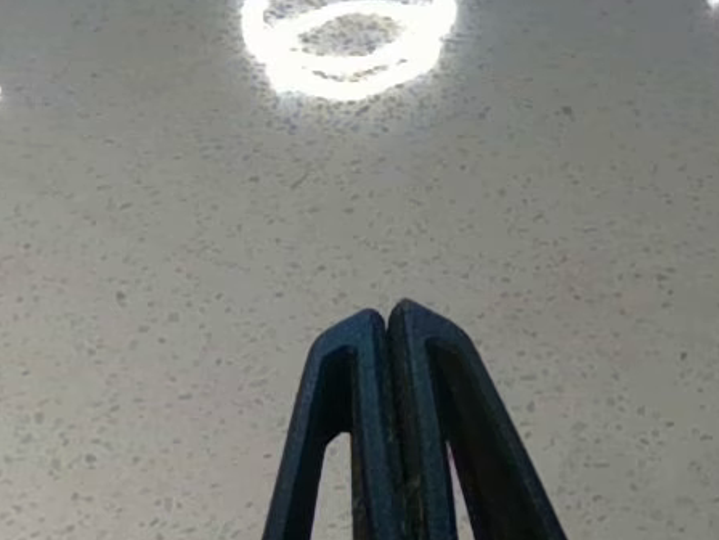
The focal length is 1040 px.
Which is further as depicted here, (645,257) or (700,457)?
(645,257)

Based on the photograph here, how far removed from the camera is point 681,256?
1.254 feet

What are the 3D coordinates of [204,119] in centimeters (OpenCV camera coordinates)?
(-7.0, -6.7, 47.5)

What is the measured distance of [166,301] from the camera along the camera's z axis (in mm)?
389

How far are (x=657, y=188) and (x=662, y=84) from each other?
7.0 centimetres

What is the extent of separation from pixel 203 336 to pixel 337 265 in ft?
0.193

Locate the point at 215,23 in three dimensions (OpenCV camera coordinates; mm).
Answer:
(-73, -123, 536)

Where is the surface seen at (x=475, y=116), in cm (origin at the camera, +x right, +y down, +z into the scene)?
(5.0, -6.4, 45.5)

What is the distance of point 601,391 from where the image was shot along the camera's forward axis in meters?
0.338

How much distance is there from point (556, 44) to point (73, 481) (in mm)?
299

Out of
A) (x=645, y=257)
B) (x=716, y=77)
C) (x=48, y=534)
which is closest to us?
(x=48, y=534)

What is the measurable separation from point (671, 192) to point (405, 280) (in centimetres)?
11.1

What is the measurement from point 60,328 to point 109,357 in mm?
28

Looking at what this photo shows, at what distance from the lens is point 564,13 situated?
51.1 cm

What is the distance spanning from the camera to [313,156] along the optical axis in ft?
1.466

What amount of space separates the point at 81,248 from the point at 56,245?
11 mm

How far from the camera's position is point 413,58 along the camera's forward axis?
0.494 meters

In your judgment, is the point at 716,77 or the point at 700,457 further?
the point at 716,77

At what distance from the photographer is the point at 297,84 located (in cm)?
48.7

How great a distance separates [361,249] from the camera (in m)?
0.399

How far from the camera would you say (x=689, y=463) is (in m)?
0.315

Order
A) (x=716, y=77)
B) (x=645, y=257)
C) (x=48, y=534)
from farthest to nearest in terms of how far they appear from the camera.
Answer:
1. (x=716, y=77)
2. (x=645, y=257)
3. (x=48, y=534)

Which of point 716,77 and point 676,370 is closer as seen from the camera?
point 676,370
